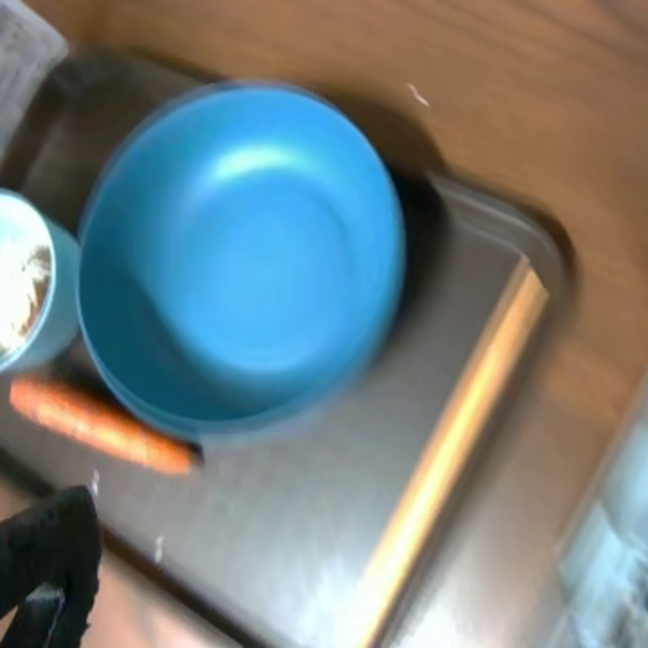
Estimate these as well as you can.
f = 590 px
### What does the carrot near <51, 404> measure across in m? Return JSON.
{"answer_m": 0.026}

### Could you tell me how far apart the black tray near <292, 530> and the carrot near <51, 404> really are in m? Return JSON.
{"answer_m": 0.174}

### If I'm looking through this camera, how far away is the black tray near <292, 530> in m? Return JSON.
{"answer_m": 0.346}

